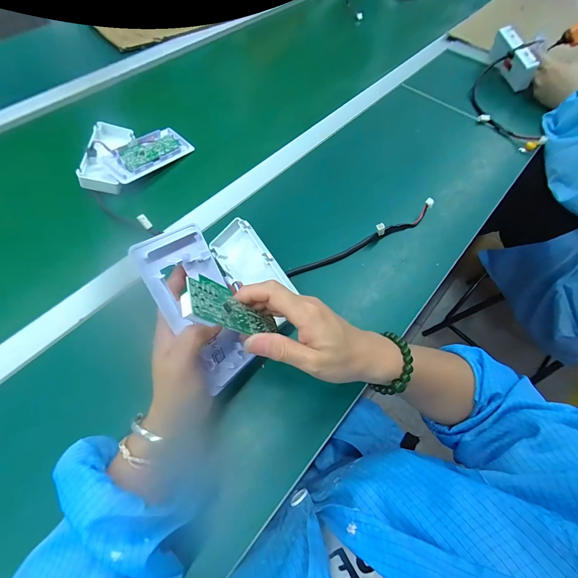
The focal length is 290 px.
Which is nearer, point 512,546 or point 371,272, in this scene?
point 512,546

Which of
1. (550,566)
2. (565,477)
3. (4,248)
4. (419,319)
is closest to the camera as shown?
(550,566)

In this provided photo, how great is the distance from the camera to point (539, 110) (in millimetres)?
589

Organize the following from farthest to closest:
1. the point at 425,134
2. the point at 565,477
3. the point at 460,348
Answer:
the point at 425,134 → the point at 460,348 → the point at 565,477

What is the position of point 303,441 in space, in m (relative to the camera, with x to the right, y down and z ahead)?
(0.016, 0.162, 0.309)

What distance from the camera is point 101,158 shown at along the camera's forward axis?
454 millimetres

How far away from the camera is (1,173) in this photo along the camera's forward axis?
0.78 meters

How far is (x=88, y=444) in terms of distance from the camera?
22.3 cm

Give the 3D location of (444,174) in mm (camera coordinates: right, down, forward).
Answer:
(335, -247, 626)

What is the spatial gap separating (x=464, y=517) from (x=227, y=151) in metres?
1.06

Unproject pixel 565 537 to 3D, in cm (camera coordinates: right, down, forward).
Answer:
(13.7, 12.3, 14.4)

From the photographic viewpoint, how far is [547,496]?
18.3 cm

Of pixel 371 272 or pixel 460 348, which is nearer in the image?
pixel 460 348

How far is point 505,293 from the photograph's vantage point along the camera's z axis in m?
0.84

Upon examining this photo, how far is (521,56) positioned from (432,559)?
0.85 metres

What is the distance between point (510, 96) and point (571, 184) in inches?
9.48

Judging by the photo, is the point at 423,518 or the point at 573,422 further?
the point at 573,422

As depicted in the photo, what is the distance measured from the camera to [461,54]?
0.67 metres

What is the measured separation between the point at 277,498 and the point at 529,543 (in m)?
0.20

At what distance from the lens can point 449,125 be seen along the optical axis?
60.3cm

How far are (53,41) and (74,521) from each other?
3.188ft

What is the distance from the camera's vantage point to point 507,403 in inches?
10.27

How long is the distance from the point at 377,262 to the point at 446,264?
0.09 metres
